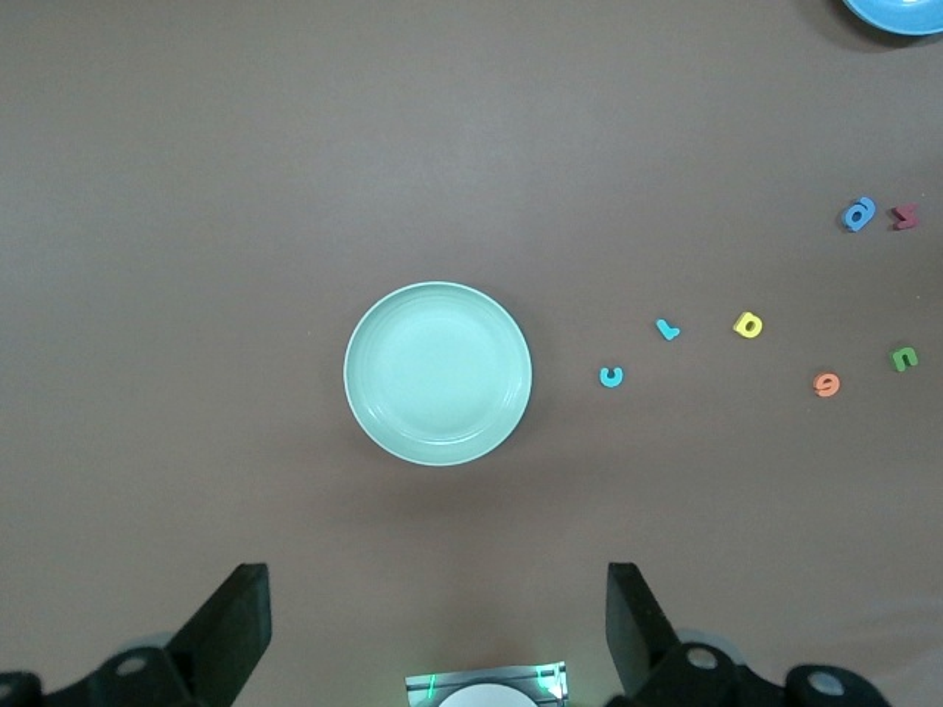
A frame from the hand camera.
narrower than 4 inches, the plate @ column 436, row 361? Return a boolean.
False
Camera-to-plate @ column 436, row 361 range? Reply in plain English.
24.4 inches.
